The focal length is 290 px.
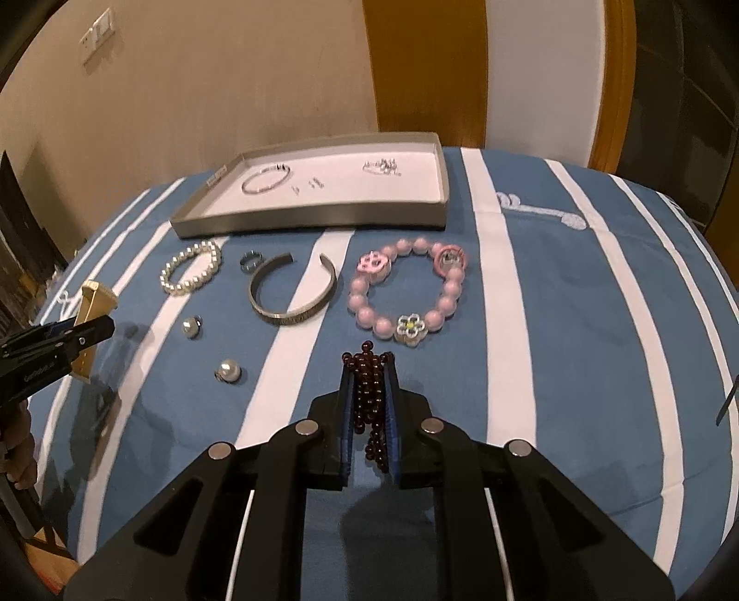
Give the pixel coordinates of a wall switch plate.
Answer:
[98, 34]

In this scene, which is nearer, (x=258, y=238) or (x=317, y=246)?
(x=317, y=246)

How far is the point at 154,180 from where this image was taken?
20.02 inches

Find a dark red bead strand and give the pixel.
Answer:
(369, 370)

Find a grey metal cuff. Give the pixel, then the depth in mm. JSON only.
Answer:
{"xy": [290, 291], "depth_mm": 205}

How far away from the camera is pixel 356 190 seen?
0.942 feet

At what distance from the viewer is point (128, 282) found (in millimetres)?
248

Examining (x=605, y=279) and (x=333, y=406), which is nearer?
(x=333, y=406)

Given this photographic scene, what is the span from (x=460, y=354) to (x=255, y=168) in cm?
39.6

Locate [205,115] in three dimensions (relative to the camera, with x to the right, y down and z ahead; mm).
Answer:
(-305, -347, 386)

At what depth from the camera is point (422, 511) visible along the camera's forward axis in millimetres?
105

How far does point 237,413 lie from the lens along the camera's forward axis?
0.482 feet

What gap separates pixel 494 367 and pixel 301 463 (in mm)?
124

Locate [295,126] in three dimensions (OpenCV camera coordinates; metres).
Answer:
(-0.121, -0.291, 0.404)

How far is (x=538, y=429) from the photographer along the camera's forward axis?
0.396 ft

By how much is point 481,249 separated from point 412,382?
0.122 metres

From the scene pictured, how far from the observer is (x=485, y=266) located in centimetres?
19.9

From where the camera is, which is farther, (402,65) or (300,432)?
(402,65)

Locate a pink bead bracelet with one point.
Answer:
[407,296]

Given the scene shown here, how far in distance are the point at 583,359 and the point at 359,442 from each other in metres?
0.145

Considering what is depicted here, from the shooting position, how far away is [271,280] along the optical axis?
0.214m
